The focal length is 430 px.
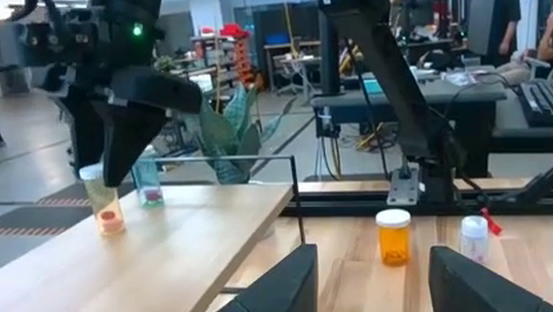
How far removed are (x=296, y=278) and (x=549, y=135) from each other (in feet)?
3.141

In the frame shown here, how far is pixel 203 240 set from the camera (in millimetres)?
373

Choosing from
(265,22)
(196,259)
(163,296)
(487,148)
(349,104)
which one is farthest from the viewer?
(265,22)

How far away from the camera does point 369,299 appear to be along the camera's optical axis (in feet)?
1.609

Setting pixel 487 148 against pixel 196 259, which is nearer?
pixel 196 259

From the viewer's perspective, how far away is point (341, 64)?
45.45 inches

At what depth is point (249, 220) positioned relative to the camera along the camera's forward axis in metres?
0.400

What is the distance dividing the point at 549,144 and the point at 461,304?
950 millimetres

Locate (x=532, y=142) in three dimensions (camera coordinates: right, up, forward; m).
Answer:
(0.552, 0.032, 0.868)

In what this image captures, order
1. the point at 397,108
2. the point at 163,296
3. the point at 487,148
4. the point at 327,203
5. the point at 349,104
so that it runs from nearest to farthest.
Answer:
1. the point at 163,296
2. the point at 397,108
3. the point at 327,203
4. the point at 487,148
5. the point at 349,104

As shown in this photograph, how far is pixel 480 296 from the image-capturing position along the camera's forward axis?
2.76 inches

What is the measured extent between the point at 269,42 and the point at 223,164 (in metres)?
3.892

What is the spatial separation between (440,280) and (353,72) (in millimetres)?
1095

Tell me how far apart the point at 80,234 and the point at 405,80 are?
43.2 centimetres

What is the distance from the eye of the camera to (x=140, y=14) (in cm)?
39.7

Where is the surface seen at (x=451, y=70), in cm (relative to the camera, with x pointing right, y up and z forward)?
(48.7, 24.0, 116.5)

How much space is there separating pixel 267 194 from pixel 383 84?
9.67 inches

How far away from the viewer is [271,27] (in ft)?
14.250

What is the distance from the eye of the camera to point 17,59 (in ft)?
1.120

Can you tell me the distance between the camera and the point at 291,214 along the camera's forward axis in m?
0.753

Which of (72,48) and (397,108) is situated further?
(397,108)

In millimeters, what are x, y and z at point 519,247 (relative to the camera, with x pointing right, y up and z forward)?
(330, -123, 541)

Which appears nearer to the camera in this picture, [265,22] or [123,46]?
[123,46]
